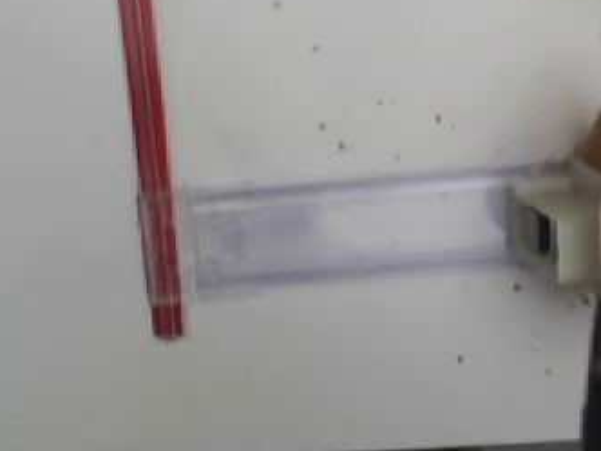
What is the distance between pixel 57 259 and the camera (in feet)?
0.981

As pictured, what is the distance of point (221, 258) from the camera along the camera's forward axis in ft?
0.986

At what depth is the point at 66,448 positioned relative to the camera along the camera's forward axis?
317 mm

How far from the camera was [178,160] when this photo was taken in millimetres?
291

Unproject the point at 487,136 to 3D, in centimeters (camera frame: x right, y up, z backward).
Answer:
(6.1, 2.9, -29.2)

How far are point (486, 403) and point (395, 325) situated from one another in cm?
4.2

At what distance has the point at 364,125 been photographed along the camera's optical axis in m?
0.290

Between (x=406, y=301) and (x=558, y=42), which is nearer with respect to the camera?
(x=558, y=42)

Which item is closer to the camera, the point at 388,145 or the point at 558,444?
the point at 388,145

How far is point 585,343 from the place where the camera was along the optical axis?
312 millimetres

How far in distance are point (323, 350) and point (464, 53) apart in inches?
4.36

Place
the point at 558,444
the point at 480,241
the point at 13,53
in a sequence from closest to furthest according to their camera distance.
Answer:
1. the point at 13,53
2. the point at 480,241
3. the point at 558,444

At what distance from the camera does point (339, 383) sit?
1.027ft

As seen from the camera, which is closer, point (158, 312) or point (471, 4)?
point (471, 4)

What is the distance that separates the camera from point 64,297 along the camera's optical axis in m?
0.303

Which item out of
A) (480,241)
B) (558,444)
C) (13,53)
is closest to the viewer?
(13,53)

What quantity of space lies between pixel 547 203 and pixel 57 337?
0.552 ft

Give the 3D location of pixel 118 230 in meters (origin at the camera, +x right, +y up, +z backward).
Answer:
(-0.061, -0.002, -0.297)

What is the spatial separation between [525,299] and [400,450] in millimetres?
69

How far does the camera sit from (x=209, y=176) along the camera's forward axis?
0.293 meters

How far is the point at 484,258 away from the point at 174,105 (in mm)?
115

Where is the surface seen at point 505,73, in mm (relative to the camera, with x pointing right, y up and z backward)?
(66, 49, -287)
